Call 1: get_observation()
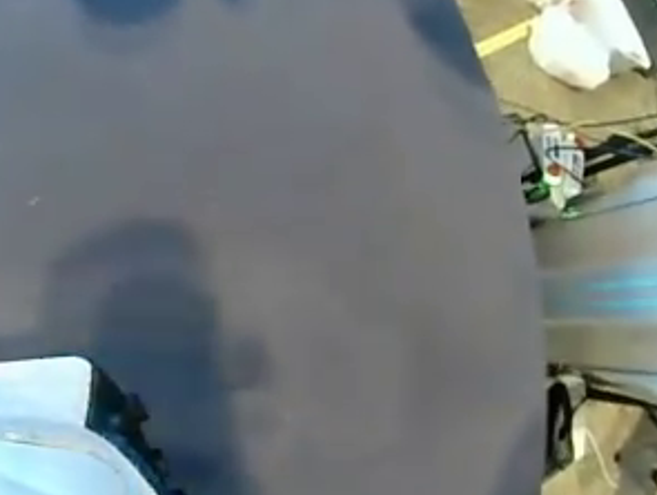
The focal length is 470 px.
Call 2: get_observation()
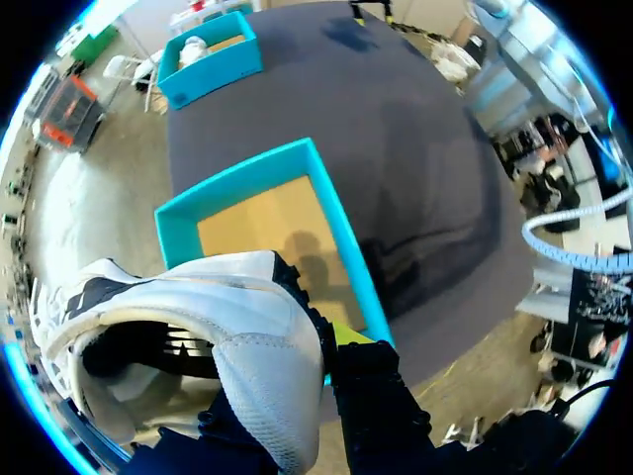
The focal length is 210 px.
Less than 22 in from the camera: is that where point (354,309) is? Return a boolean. true
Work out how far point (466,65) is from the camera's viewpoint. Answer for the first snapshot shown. 15.1 in
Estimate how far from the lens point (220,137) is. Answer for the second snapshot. 17.8 in
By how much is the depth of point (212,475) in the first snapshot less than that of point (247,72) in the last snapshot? 8.2 in
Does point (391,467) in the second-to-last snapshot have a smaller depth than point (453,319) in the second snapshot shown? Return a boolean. true
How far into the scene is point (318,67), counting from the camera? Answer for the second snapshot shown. 18.7 in
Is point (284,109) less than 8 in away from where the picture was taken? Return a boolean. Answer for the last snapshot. false
